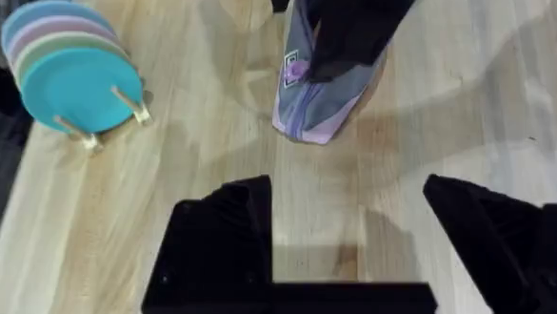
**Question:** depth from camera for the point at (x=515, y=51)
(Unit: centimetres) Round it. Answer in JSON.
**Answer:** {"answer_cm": 42}

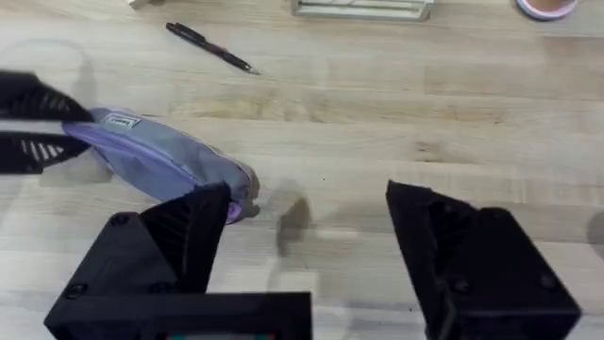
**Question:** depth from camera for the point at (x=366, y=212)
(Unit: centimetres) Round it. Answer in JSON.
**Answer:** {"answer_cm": 43}

